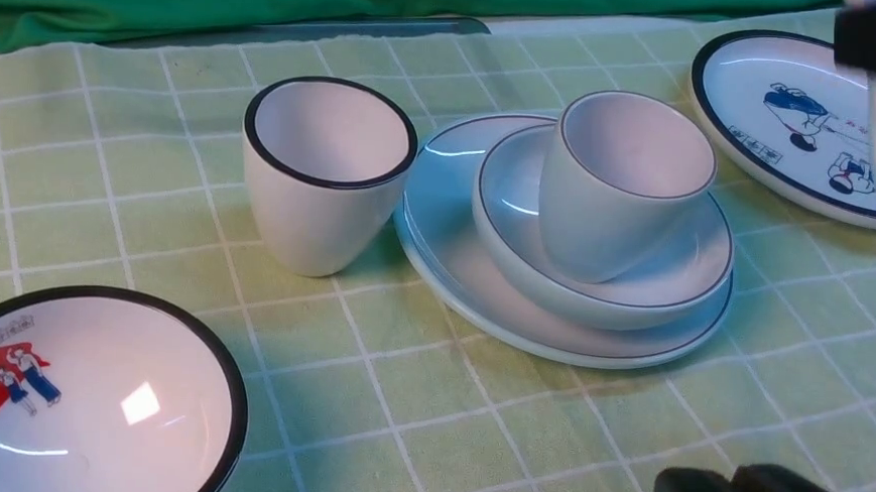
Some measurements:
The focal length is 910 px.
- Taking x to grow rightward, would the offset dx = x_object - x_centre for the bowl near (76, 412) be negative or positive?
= negative
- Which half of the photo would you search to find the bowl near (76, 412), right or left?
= left
